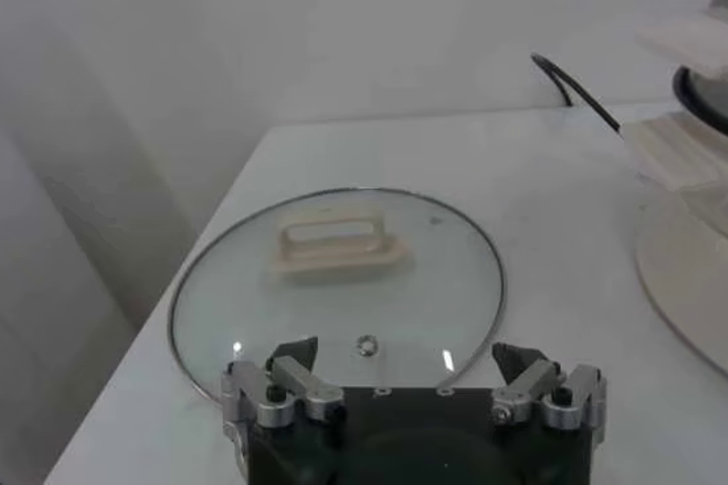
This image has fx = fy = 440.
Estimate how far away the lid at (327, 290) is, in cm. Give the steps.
Actual span ≈ 27.6 cm
Opposite edges: (173, 299), (504, 280)
Span in pixels = √((504 - 173)² + (299 - 280)²) = 332 px
Depth = focal length × actual span / span in pixels = 440 × 27.6 / 332 = 36.6 cm
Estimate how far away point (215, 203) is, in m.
0.749
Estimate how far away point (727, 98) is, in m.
0.238
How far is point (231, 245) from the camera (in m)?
0.417
